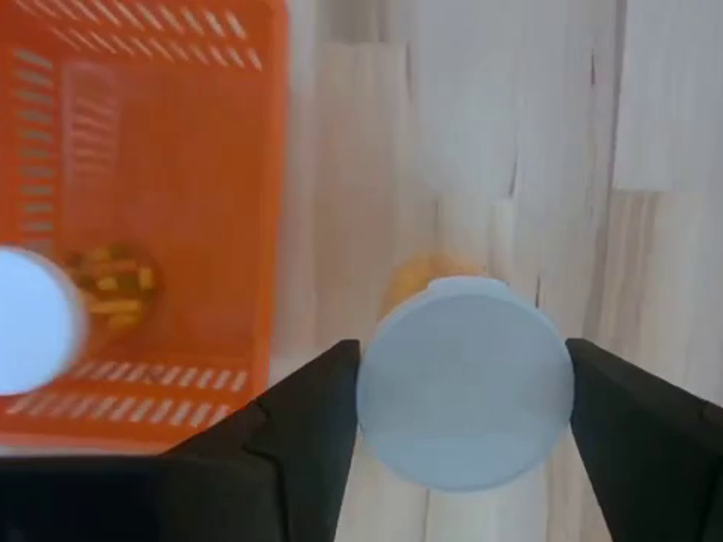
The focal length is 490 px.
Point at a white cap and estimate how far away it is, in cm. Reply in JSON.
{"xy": [466, 378], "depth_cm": 9.7}
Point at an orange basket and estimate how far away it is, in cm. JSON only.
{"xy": [107, 98], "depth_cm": 19.8}
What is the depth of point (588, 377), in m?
0.090
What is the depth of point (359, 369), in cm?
9.7
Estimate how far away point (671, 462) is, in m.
0.067
